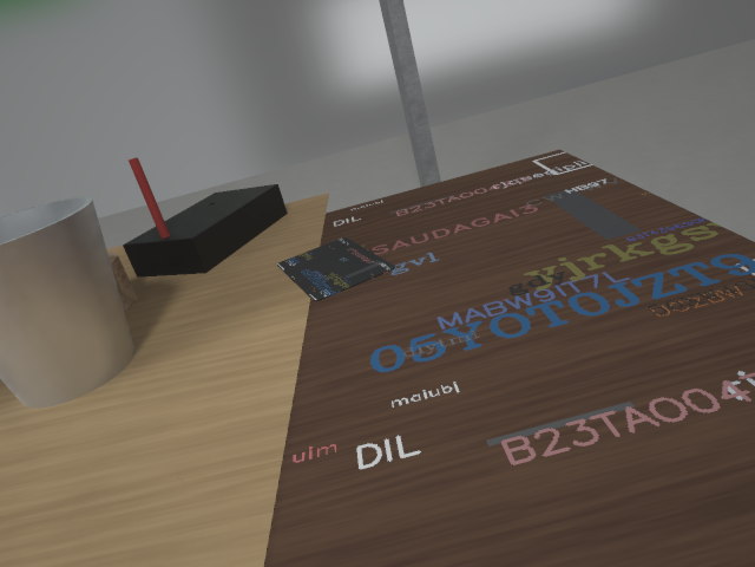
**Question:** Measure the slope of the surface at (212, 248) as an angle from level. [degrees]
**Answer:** 90

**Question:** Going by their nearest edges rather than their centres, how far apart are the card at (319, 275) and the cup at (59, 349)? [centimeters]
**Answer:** 10

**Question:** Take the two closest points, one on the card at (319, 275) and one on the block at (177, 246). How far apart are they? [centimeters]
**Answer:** 6

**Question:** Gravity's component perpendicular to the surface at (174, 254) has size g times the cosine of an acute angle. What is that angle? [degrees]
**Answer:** 90

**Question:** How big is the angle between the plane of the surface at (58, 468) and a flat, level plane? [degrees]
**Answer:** 0

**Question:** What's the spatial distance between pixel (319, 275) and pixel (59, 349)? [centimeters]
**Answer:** 15

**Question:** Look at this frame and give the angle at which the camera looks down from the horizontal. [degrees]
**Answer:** 24

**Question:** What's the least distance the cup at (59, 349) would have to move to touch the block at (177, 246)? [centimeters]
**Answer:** 9

